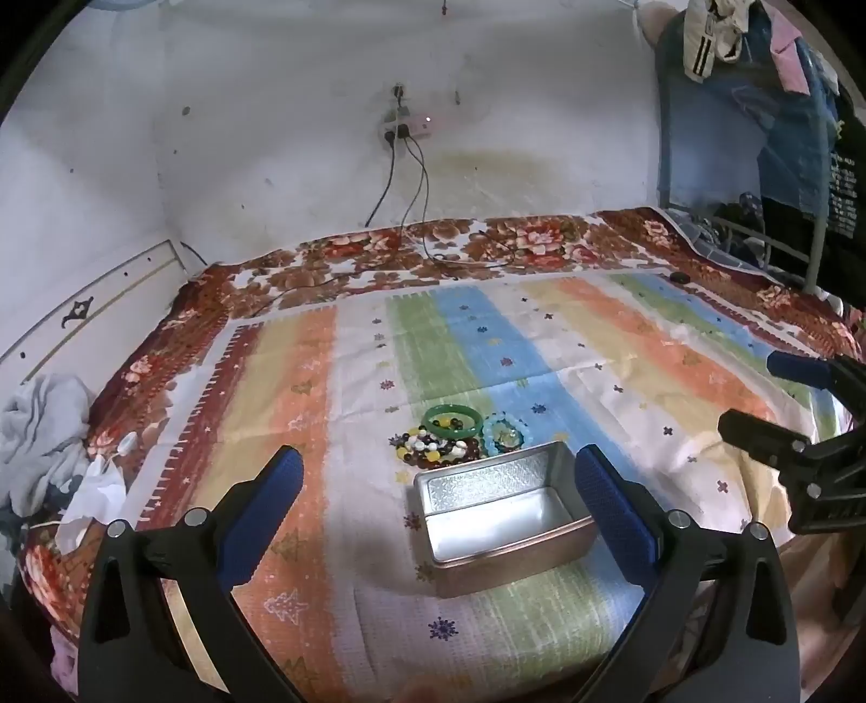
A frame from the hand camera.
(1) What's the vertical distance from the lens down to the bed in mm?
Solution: 293 millimetres
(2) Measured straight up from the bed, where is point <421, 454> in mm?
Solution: 0 millimetres
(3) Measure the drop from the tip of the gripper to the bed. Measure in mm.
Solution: 194 millimetres
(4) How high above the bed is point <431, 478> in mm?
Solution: 58 millimetres
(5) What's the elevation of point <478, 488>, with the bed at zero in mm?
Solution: 28 millimetres
